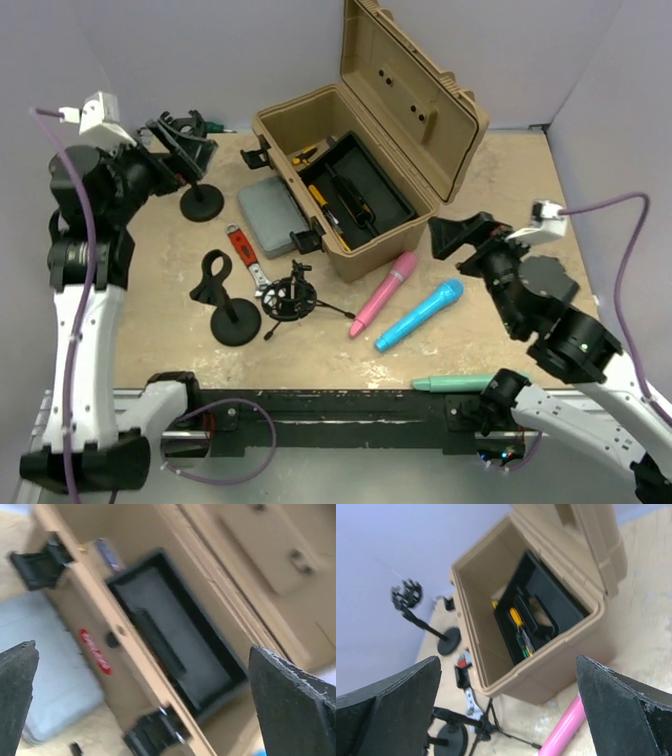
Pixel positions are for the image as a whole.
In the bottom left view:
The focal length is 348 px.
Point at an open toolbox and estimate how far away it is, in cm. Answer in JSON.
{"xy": [89, 518], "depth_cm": 59.3}
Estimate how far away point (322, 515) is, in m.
0.495
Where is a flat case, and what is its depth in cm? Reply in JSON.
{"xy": [60, 675], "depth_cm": 48.7}
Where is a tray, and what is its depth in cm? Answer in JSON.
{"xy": [178, 639], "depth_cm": 62.1}
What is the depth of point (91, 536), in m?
0.661
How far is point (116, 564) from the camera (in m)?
0.693
